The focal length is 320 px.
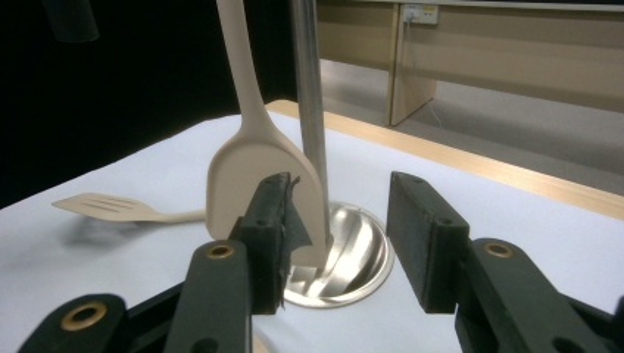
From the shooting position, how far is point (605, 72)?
4.056 feet

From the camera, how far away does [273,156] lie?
0.696 feet

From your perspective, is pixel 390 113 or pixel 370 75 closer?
pixel 390 113

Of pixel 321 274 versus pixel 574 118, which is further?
pixel 574 118

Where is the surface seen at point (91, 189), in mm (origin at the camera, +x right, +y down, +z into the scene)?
(-313, 18, 453)

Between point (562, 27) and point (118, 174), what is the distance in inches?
62.85

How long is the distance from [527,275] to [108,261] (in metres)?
0.395

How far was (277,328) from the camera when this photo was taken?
27.5 centimetres

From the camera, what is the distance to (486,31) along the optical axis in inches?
54.94

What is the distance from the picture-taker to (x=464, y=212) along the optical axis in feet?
1.228

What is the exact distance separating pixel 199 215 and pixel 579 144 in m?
2.056

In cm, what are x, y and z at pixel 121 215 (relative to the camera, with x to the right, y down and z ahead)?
(-21.9, 4.5, 36.6)

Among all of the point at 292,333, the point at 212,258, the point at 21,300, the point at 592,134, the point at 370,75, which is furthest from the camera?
the point at 370,75

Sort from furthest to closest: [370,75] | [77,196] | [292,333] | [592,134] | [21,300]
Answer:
1. [370,75]
2. [592,134]
3. [77,196]
4. [21,300]
5. [292,333]

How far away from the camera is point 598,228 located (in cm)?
34.2

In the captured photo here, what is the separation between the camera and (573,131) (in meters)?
1.808

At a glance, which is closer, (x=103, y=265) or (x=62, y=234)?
(x=103, y=265)

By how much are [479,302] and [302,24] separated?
19.9cm

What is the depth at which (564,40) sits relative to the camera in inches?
49.69

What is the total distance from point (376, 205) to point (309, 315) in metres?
0.164

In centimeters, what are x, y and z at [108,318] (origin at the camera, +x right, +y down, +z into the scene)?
(-3.4, 2.4, 5.3)

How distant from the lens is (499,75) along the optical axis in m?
1.463

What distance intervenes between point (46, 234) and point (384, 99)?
2.058 m
